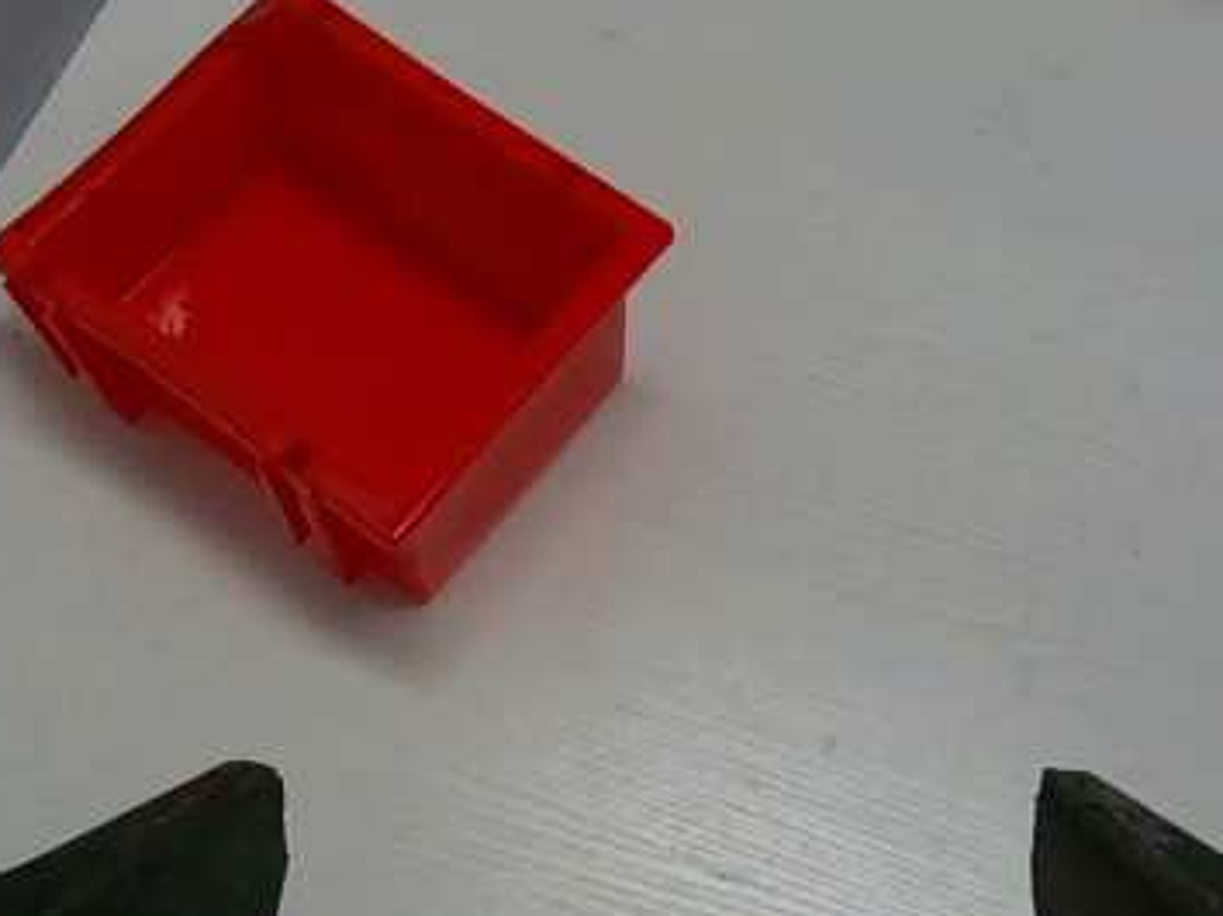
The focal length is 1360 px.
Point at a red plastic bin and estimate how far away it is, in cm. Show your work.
Pixel: (323, 267)
Opposite edges: (130, 123), (562, 444)
Apparent span = sqrt((562 - 130)^2 + (444 - 123)^2) = 538 px
Actual span ≈ 16.4 cm
Depth = focal length * actual span / apparent span = 1360 * 16.4 / 538 = 41.5 cm
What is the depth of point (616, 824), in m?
0.395
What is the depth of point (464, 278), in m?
0.438
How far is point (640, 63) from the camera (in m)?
0.484
